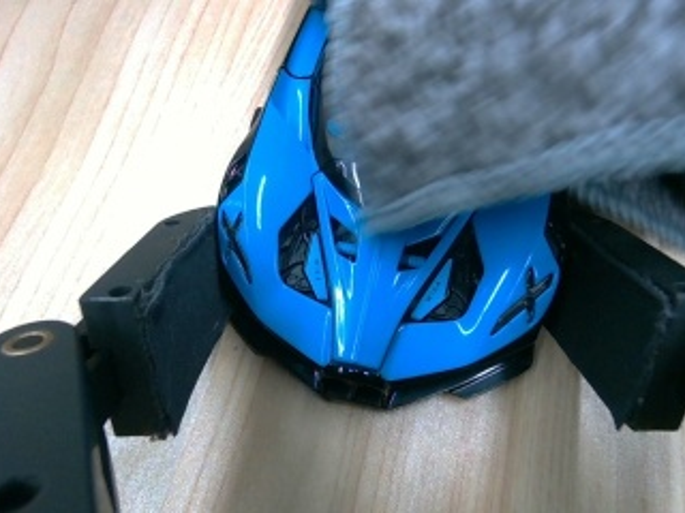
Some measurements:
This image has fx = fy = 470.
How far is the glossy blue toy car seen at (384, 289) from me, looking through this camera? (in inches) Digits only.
3.3
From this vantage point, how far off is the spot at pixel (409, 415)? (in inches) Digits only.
3.8
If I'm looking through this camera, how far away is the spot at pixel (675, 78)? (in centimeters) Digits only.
6.8
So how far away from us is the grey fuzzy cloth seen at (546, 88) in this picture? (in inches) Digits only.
3.0
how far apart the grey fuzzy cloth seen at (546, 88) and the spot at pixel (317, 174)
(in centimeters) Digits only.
4.2
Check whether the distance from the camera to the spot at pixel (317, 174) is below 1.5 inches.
no
